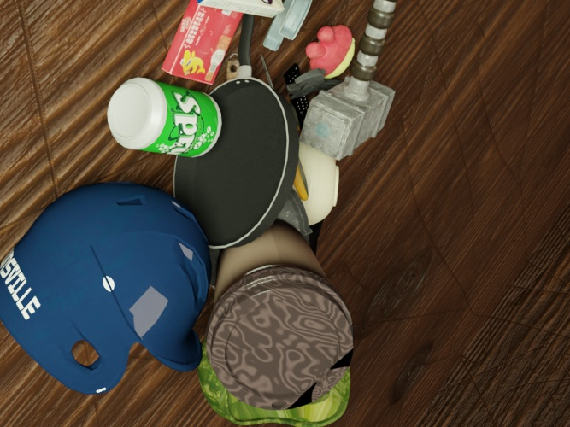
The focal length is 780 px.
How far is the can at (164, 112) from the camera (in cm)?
99.1
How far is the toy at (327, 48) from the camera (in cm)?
125.3
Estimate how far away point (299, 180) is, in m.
1.097
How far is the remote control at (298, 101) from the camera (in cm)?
127.6
